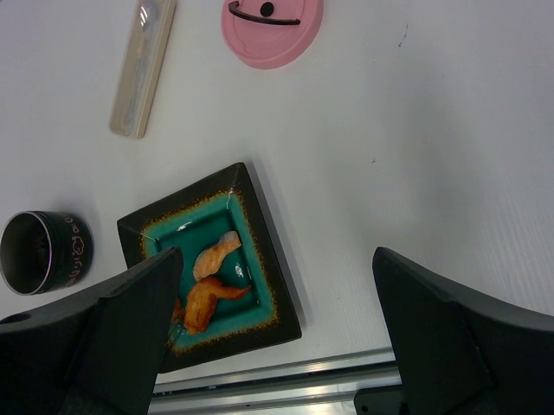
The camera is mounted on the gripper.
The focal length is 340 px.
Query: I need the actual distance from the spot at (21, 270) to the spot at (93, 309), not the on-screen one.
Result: 54.3 centimeters
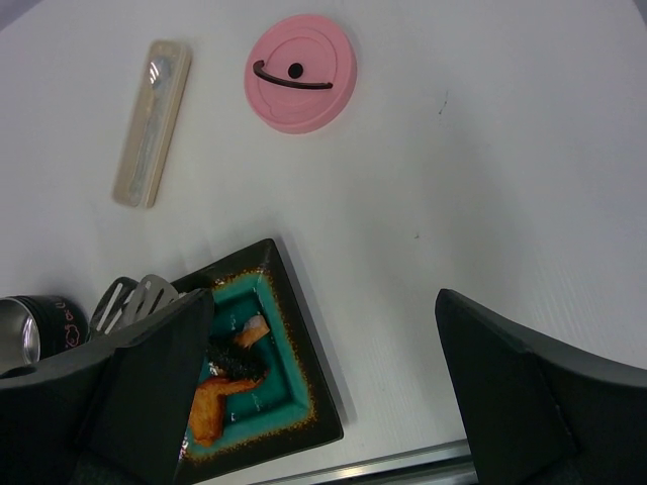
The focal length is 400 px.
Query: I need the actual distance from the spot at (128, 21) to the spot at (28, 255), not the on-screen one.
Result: 34.3 centimeters
